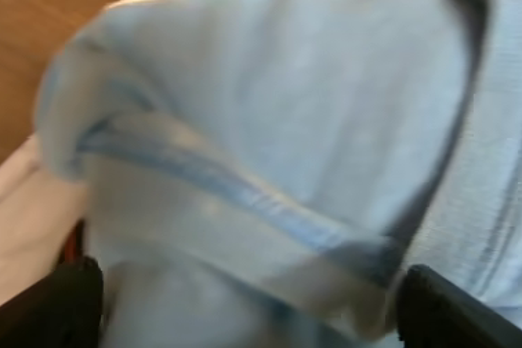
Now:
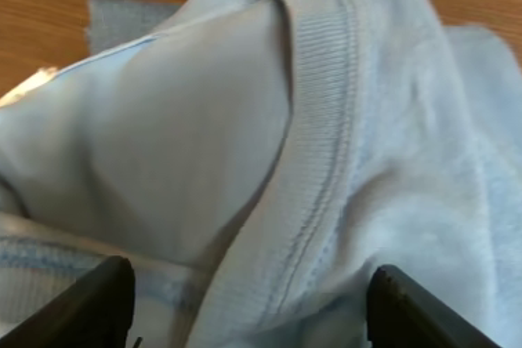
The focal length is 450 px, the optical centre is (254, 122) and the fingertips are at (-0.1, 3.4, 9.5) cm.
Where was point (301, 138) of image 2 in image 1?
[491, 119]
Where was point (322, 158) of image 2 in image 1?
[515, 144]
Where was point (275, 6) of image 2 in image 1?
out of view
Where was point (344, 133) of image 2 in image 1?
out of view
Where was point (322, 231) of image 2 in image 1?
out of view
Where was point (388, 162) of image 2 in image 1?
out of view
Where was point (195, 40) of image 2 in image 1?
out of view
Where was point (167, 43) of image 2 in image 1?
out of view
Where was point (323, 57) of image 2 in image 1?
[521, 41]
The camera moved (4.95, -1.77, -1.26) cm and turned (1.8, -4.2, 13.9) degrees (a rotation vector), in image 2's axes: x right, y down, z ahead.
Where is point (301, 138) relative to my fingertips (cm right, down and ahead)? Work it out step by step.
In image 1: (491, 119)
Lens distortion: small
Corrected for the turn = (491, 119) rotated by (-1.8, 4.2, -13.9) degrees = (528, 70)
Disparity in x = 528 - 301 = 227 px
Pixels from centre = 528 - 254 = 274 px
Depth = (focal length · move right - pixels from centre · move ahead) / disparity = (450 · 4.95 - 274 · (-1.26)) / 227 = (2227.5 - (-345.24)) / 227 = 2572.74 / 227 = 11.3 cm
Right of the camera = (x - centre x) · depth / focal length = (301 - 254) · 11.3 / 450 = 1.2 cm
Down from the camera = (y - centre y) · depth / focal length = (138 - 122) · 11.3 / 450 = 0.4 cm
Offset = (right, down, depth) - fingertips = (1.2, 0.4, 11.3) - (-0.1, 3.4, 9.5) = (1.3, -3.0, 1.8) cm
Is that point where the fingertips would close? no
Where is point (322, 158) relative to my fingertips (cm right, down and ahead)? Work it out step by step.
In image 1: (515, 144)
Lens distortion: small
Corrected for the turn = (515, 144) rotated by (-1.8, 4.2, -13.9) degrees = (560, 89)
Disparity in x = 560 - 322 = 238 px
Pixels from centre = 560 - 254 = 306 px
Depth = (focal length · move right - pixels from centre · move ahead) / disparity = (450 · 4.95 - 306 · (-1.26)) / 238 = (2227.5 - (-385.56)) / 238 = 2613.06 / 238 = 11.0 cm
Right of the camera = (x - centre x) · depth / focal length = (322 - 254) · 11.0 / 450 = 1.7 cm
Down from the camera = (y - centre y) · depth / focal length = (158 - 122) · 11.0 / 450 = 0.9 cm
Offset = (right, down, depth) - fingertips = (1.7, 0.9, 11.0) - (-0.1, 3.4, 9.5) = (1.8, -2.5, 1.5) cm
Is that point where the fingertips would close? no
